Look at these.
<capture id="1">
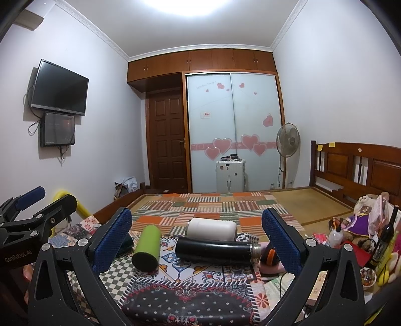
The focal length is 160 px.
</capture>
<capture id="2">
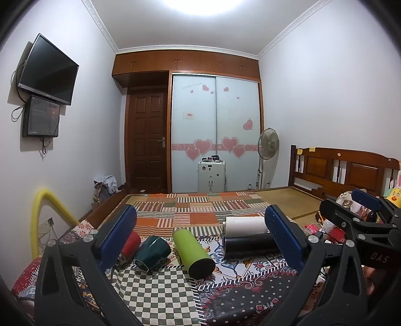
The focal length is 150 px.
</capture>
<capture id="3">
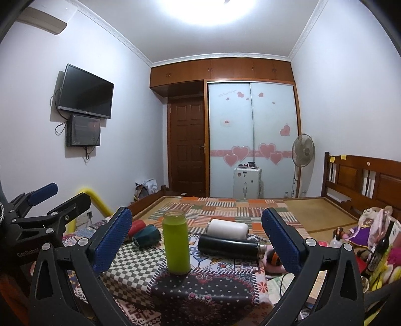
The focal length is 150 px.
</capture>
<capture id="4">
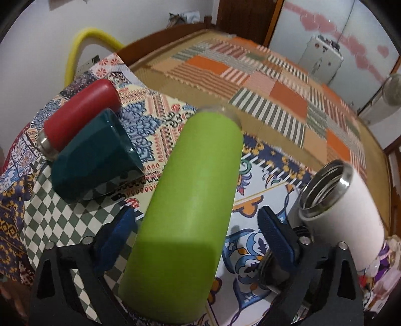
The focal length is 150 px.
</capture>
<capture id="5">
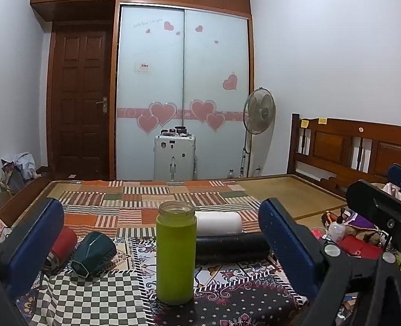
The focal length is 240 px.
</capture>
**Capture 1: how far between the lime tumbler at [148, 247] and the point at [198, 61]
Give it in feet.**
8.5 ft

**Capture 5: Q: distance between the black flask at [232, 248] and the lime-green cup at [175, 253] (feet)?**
0.6 ft

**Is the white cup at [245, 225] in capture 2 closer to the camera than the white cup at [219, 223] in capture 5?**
Yes

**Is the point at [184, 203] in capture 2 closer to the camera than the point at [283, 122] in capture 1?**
Yes

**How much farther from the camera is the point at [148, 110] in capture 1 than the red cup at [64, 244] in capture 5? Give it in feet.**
8.3 ft

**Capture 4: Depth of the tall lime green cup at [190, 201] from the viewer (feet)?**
0.3 ft

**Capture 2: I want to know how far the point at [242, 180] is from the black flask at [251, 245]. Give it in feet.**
7.2 ft

